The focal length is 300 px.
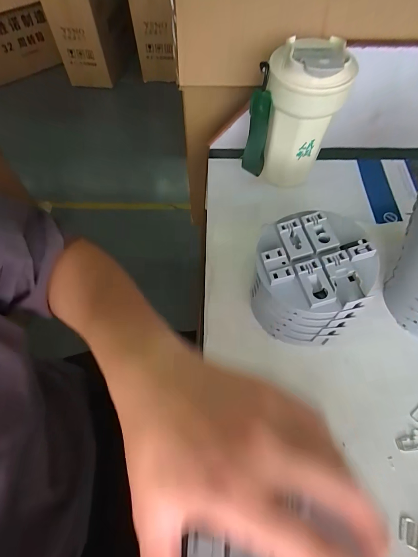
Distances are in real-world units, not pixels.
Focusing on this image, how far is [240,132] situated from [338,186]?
0.158 metres

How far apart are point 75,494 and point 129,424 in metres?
0.237

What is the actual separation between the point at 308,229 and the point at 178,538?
240mm

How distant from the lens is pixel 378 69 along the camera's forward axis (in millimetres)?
356

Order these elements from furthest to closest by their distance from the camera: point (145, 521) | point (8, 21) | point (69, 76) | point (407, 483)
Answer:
1. point (69, 76)
2. point (8, 21)
3. point (407, 483)
4. point (145, 521)

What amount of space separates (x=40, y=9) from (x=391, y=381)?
2.254 m

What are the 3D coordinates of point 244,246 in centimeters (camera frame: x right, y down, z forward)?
(4.3, -3.9, 36.0)

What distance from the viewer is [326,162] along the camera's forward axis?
43.8cm

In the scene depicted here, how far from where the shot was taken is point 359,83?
0.368m

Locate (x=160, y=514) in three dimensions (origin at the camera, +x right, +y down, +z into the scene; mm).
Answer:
(-26, 124, 156)

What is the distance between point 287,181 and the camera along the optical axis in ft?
1.344

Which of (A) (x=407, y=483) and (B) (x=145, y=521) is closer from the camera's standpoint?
(B) (x=145, y=521)

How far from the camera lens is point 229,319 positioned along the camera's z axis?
33.4 centimetres

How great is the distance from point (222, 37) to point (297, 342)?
509 mm

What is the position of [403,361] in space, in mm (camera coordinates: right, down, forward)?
(190, 81, 290)

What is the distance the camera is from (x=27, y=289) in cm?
26.8

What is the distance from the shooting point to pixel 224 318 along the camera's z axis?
33.5 centimetres

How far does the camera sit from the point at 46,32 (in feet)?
5.438

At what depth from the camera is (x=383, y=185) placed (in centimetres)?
45.5

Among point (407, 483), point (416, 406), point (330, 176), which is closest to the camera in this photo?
point (407, 483)

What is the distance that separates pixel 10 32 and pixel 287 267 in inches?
92.13

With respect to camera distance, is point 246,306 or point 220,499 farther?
point 246,306

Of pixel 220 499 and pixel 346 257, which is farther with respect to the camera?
pixel 346 257
